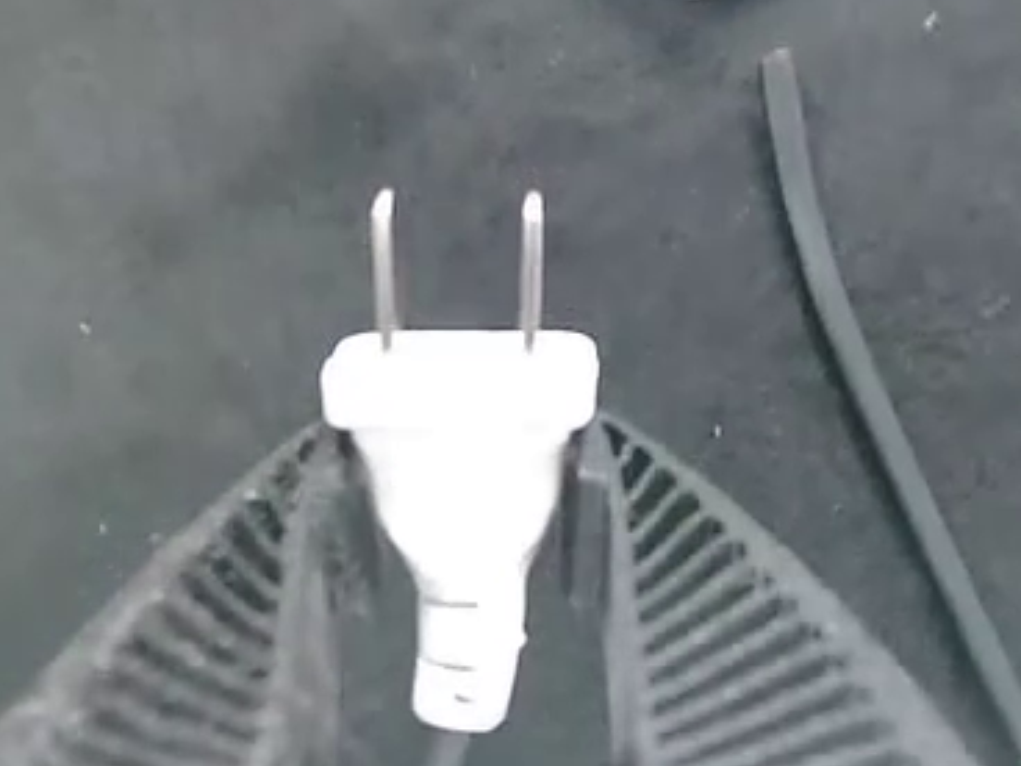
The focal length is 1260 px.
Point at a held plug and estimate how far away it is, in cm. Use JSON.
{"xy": [459, 389], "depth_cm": 11.8}
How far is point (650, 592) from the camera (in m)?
0.101
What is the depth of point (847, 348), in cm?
18.3
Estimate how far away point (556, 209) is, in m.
0.189
